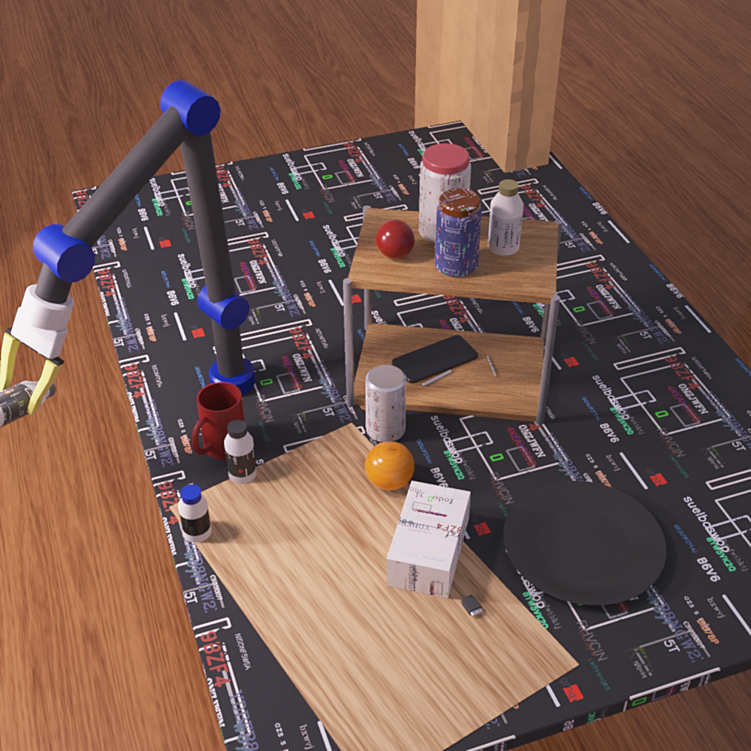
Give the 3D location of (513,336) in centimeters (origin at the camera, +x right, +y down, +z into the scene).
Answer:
(25.4, -7.1, 207.7)

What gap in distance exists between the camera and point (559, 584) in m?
1.652

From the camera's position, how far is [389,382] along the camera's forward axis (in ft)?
5.973

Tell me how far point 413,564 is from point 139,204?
3.899 ft

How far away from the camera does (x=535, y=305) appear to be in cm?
216.8

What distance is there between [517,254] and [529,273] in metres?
0.054

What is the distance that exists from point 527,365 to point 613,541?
41.2cm

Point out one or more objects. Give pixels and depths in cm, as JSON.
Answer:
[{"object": "jar", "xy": [457, 232], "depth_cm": 172.6}]

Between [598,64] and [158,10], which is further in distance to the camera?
[158,10]

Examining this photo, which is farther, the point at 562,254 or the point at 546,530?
the point at 562,254

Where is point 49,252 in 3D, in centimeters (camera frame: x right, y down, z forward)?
(-44.8, -16.9, 154.8)

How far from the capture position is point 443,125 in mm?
2691

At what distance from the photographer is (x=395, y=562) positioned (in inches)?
63.88

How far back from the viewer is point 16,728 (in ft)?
7.326

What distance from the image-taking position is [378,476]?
1766 mm

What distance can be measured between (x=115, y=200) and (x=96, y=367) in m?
1.540

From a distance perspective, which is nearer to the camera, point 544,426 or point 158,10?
point 544,426

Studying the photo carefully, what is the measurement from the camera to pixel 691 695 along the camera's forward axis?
228.2 centimetres
